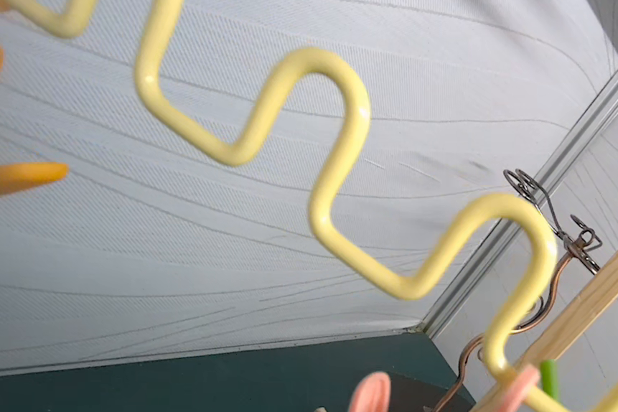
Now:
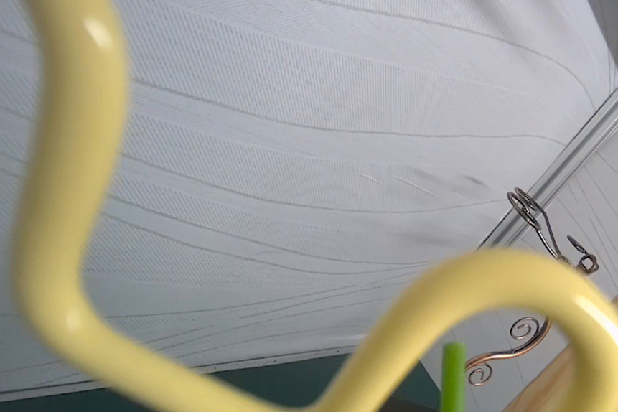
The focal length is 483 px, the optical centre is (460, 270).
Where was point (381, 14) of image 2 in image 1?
[372, 5]
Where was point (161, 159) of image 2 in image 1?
[179, 147]
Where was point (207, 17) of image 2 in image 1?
[213, 13]
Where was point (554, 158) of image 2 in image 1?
[558, 142]
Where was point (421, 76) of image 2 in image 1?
[416, 63]
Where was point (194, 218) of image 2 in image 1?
[212, 203]
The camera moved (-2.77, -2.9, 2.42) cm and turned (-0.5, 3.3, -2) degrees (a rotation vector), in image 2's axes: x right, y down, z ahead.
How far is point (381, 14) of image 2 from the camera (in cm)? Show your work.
In image 1: (372, 5)
Lens distortion: small, but non-square pixels can throw off triangulation
Depth ~ 36.4 cm
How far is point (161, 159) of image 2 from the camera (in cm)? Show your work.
In image 1: (179, 147)
Lens distortion: small, but non-square pixels can throw off triangulation
Depth ~ 34.2 cm
